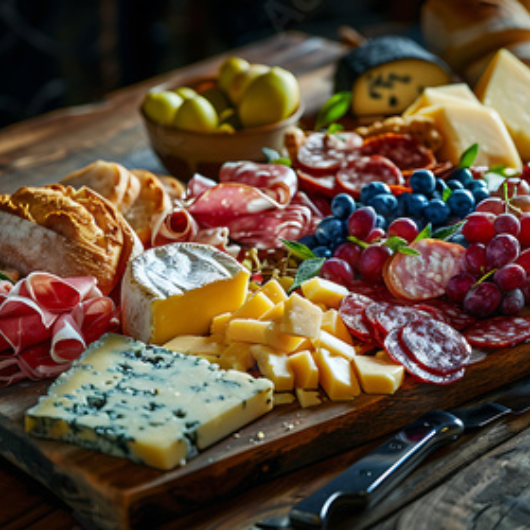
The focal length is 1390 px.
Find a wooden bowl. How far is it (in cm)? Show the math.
Pixel: (214, 144)
Edge pixels: (154, 150), (298, 125)
Size in pixels = sqrt((298 - 154)^2 + (150 - 125)^2) = 146 px
Actual size: about 11.4 cm
Depth = focal length * actual size / size in pixels = 1390 * 11.4 / 146 = 108.5 cm
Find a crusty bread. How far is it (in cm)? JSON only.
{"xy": [59, 233], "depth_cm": 88.5}
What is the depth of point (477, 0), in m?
1.29
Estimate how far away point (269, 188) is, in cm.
98.8
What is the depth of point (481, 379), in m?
0.85
